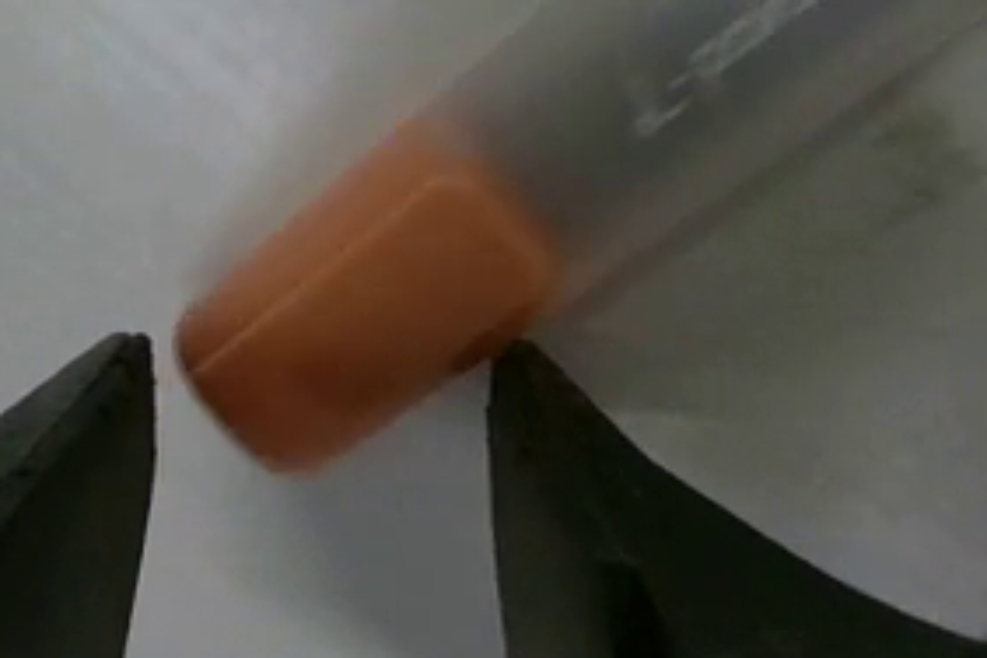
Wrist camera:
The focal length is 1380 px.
The span of the cap at pixel <414, 271> from edge to edge is 0.8 inches.
The estimated length of the cap at pixel <414, 271> is 1.4 inches.
